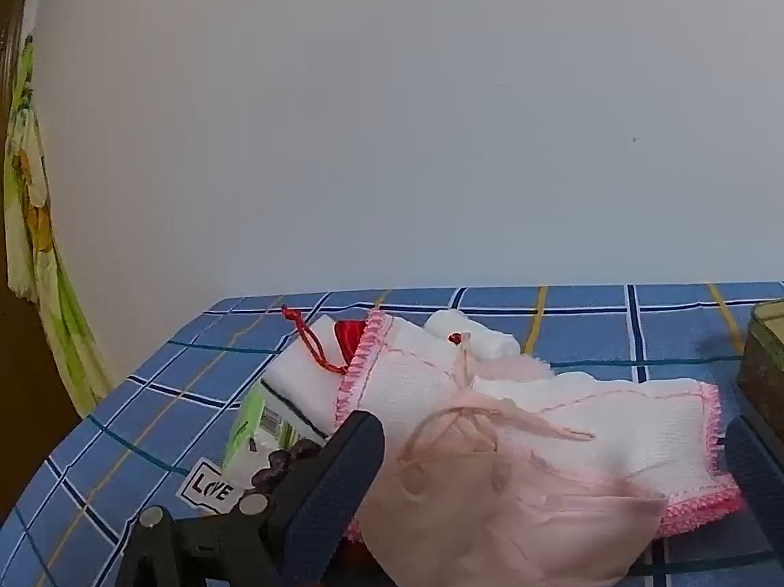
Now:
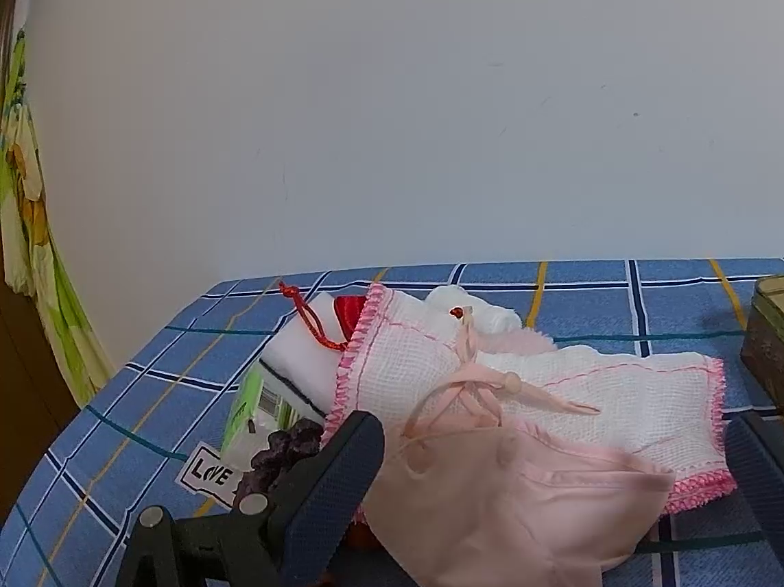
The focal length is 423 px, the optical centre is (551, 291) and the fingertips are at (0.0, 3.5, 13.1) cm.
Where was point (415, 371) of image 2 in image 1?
[413, 396]
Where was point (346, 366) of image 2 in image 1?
[346, 390]
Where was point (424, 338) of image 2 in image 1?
[422, 364]
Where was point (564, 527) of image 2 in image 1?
[557, 549]
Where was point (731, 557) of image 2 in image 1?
[723, 580]
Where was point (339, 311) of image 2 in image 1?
[340, 335]
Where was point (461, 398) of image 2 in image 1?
[458, 423]
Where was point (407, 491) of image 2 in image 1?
[404, 512]
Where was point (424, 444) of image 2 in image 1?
[421, 467]
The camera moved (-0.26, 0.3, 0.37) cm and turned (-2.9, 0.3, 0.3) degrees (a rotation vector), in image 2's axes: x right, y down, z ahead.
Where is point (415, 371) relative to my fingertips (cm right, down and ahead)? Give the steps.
Match in image 1: (413, 396)
Lens distortion: small
Corrected for the turn = (413, 396) rotated by (2.9, -0.3, -0.3) degrees = (413, 374)
Parallax in y = 374 − 371 = 3 px, too small to triangulate
Depth by eye ≈ 16.8 cm
Right of the camera ≈ -5.7 cm
Down from the camera ≈ 3.3 cm
From the fingertips = (right, down, depth) − fingertips = (-5.7, 3.3, 16.8) − (0.0, 3.5, 13.1) = (-5.7, -0.2, 3.7) cm
Between the fingers? no
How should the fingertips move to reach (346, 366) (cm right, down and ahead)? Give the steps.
Match in image 1: (346, 390)
Lens distortion: too large to triangulate
Depth by eye ≈ 16.3 cm
Right of the camera ≈ -8.7 cm
Down from the camera ≈ 3.2 cm
From the fingertips = (right, down, depth) − fingertips = (-8.7, 3.2, 16.3) − (0.0, 3.5, 13.1) = (-8.7, -0.3, 3.2) cm
Between the fingers? no
